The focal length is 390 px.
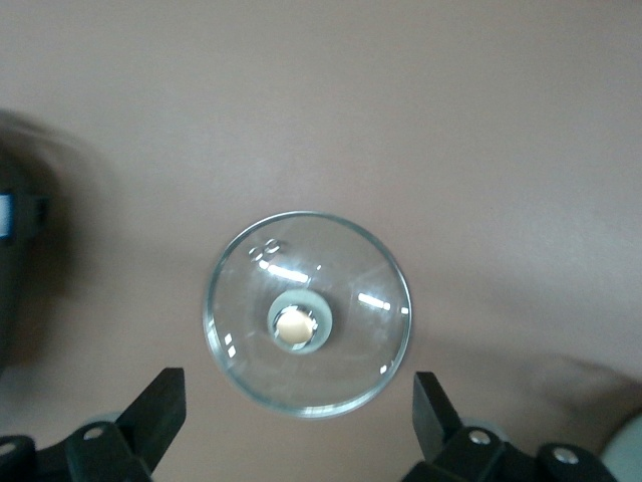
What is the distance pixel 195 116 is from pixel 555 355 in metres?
0.494

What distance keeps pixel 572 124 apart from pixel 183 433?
0.578 m

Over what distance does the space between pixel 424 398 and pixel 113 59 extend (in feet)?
1.691

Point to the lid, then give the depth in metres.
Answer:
(307, 312), 0.403 metres

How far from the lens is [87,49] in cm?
46.4

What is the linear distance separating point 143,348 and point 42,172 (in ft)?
0.831

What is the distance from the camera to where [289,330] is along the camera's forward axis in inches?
15.85

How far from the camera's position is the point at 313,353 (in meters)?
0.459

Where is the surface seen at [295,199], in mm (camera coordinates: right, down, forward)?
(-33, -53, 450)

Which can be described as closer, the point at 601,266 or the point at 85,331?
the point at 601,266

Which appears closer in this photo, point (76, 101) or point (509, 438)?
point (509, 438)

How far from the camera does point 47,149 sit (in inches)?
18.76

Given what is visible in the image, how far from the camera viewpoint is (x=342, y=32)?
0.433m

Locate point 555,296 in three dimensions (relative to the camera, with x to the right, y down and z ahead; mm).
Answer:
(256, 57, 427)

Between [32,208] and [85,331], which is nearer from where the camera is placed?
[32,208]

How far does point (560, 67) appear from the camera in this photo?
0.412m

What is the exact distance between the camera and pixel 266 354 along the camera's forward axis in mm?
464

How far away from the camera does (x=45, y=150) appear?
477mm
